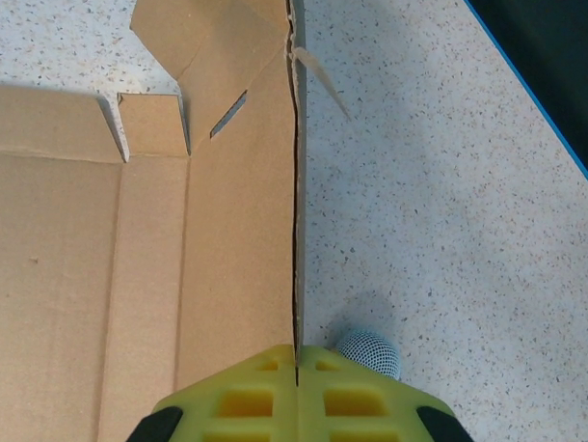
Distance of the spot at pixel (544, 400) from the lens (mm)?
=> 328
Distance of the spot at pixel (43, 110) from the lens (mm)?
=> 273
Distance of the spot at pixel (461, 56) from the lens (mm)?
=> 370
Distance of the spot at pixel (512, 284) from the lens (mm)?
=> 340
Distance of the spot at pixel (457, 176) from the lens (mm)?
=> 346
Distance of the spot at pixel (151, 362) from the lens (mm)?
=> 257
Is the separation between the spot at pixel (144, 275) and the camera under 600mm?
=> Yes
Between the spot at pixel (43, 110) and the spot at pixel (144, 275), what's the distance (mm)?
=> 142
